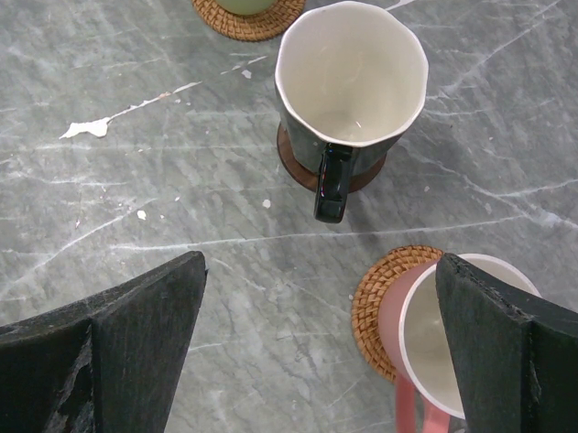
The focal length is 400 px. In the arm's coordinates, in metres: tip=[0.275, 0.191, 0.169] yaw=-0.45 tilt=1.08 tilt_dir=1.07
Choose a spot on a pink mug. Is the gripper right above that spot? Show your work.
Pink mug: pixel (399, 320)
Going straight down, the gripper lands at: (308, 281)
Gap right in the image ≈ 0.043 m
Gap up in the image ≈ -0.024 m
Image right, in the arm's axes = (cos(yaw), sin(yaw)) = (cos(-0.45), sin(-0.45)) = (0.900, -0.435)
Image up, in the arm's axes = (-sin(yaw), cos(yaw)) = (0.435, 0.900)
Move = gap right · image right + gap up · image up = 0.043 · (0.900, -0.435) + (-0.024) · (0.435, 0.900) = (0.028, -0.040) m
Goal = tip + move = (0.275, 0.191) + (0.028, -0.040) = (0.303, 0.151) m
Length of the move = √(0.028² + (-0.040)²) = 0.049 m
Lined up (within 0.02 m)? 0.049 ≥ 0.02, so no
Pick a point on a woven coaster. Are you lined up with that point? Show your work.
Woven coaster: pixel (407, 256)
Going straight down, the gripper lands at: (308, 281)
Gap right in the image ≈ 0.077 m
Gap up in the image ≈ 0.020 m
Image right, in the arm's axes = (cos(yaw), sin(yaw)) = (cos(-0.45), sin(-0.45)) = (0.900, -0.435)
Image up, in the arm's axes = (-sin(yaw), cos(yaw)) = (0.435, 0.900)
Move = gap right · image right + gap up · image up = 0.077 · (0.900, -0.435) + 0.020 · (0.435, 0.900) = (0.078, -0.015) m
Goal = tip + move = (0.275, 0.191) + (0.078, -0.015) = (0.353, 0.176) m
Length of the move = √(0.078² + (-0.015)²) = 0.079 m
Lined up (within 0.02 m)? 0.079 ≥ 0.02, so no
